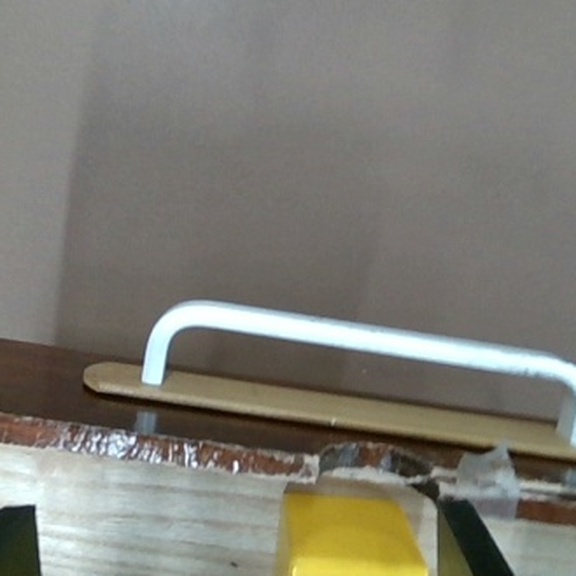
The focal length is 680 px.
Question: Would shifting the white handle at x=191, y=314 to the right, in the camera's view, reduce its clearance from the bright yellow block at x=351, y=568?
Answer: yes

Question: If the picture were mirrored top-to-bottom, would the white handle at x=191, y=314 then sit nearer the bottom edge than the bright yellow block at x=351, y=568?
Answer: yes

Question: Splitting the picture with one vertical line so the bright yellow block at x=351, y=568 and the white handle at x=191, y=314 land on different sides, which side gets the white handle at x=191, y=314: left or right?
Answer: left

